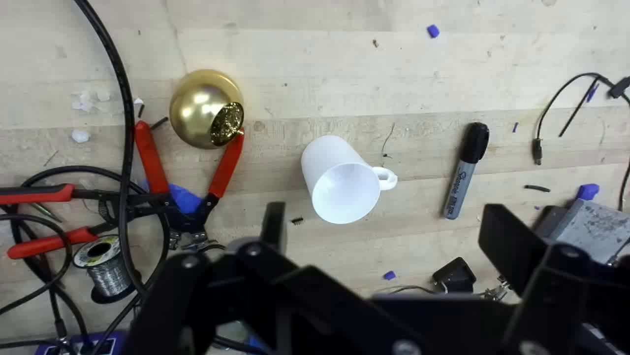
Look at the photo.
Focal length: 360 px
camera depth of the point at (443, 180): 50 centimetres
depth to the point at (449, 274): 57 centimetres
the point at (119, 281) depth estimate: 41 centimetres
camera-to-point at (529, 102) distance: 47 centimetres
